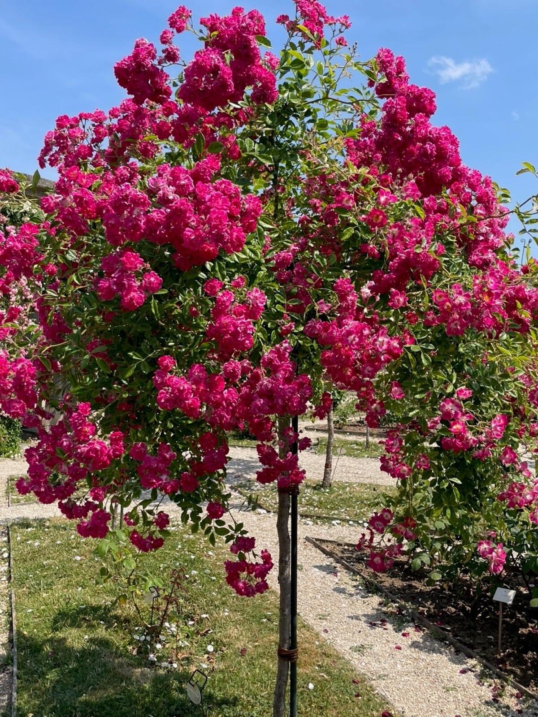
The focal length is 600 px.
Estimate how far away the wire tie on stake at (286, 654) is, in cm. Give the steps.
Edges: (277, 654), (298, 654)
Actual span ≈ 10.6 cm
Span in the image = 298 - 277 = 21 px
Depth = focal length × actual span / span in the image = 600 × 10.6 / 21 = 302.9 cm
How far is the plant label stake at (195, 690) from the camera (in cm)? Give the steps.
Edges: (205, 673), (202, 716)
Actual span ≈ 21.0 cm
Span in the image = √((205 - 202)² + (716 - 673)²) = 43 px
Depth = focal length × actual span / span in the image = 600 × 21.0 / 43 = 293.0 cm
